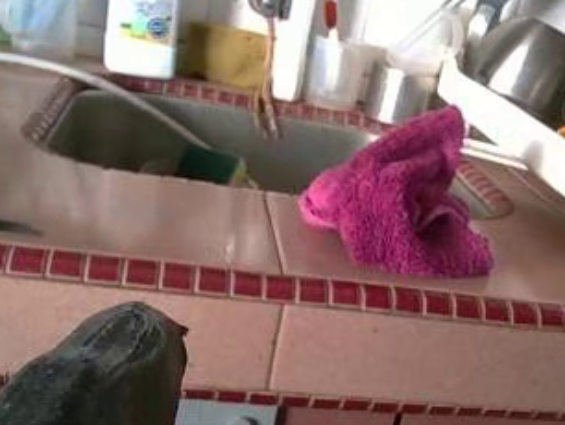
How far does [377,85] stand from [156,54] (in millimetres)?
268

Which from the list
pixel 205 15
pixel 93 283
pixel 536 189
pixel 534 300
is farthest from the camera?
pixel 205 15

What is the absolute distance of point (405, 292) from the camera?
0.461 meters

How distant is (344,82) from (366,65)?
3.6 cm

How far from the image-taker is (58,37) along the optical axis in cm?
88.0

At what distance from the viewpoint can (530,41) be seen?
796 millimetres

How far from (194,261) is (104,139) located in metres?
0.441

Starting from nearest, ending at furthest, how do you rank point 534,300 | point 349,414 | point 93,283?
point 93,283, point 534,300, point 349,414

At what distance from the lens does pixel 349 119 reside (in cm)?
92.9

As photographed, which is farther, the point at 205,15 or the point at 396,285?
the point at 205,15

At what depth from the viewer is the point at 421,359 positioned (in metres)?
0.466

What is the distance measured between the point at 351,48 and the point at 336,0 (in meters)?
0.060

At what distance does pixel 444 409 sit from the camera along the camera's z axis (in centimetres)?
48.4

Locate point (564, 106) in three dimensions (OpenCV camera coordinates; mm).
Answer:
(287, -108, 740)

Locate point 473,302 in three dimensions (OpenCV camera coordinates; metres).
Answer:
(0.124, 0.058, 0.467)

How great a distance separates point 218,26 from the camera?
3.084ft

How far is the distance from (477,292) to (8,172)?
32.6 centimetres

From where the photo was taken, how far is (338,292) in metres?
0.450

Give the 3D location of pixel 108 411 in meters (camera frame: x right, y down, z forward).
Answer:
(-0.018, 0.020, 0.075)

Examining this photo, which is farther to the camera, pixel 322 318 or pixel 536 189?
pixel 536 189

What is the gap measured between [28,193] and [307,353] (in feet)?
0.686

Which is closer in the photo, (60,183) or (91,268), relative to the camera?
(91,268)

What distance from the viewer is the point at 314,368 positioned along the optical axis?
46.0 centimetres
